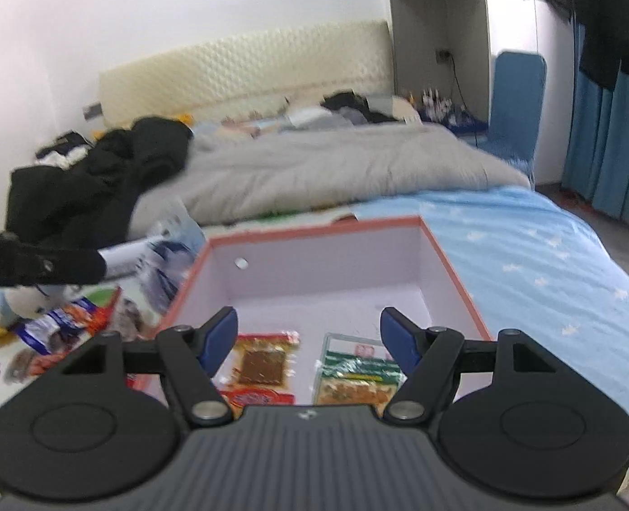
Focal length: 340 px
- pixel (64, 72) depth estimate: 151 cm
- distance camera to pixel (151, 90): 162 cm
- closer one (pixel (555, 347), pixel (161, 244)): pixel (555, 347)
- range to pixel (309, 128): 119 cm
